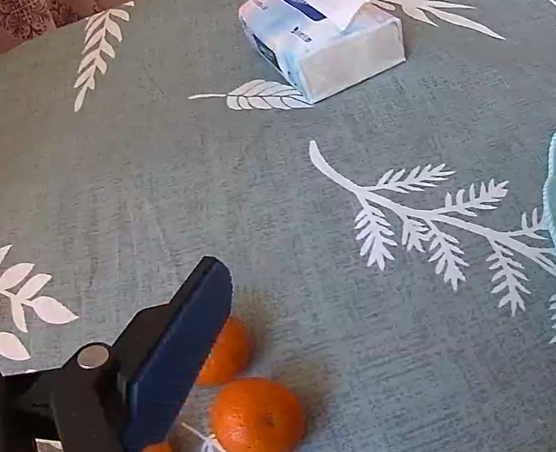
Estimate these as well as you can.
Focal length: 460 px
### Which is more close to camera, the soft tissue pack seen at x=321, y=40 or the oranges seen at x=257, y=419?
the oranges

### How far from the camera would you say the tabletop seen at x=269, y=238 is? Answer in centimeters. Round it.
27 centimeters

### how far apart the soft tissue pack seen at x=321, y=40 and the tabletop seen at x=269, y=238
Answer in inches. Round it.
6 inches

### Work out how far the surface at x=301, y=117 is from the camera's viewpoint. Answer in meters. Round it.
0.33 meters

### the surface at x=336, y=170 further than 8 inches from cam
yes

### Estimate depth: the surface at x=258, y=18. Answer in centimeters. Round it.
36 centimeters

